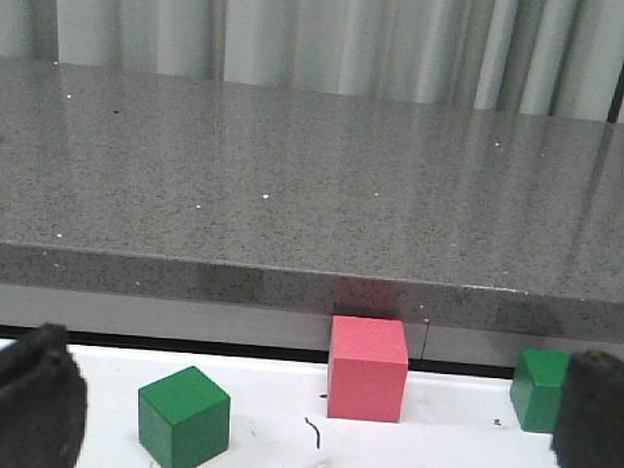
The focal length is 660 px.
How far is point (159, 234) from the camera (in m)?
0.589
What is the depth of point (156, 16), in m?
1.092
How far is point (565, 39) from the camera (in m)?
1.113
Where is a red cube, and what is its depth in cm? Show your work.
Position in the image: (369, 366)
Endpoints: (364, 420), (371, 318)
Size in the image = sqrt((371 - 364)^2 + (420 - 318)^2) = 102 px
True size ≈ 8.2 cm
Distance = focal length * true size / size in the image = 660 * 8.2 / 102 = 53.1 cm
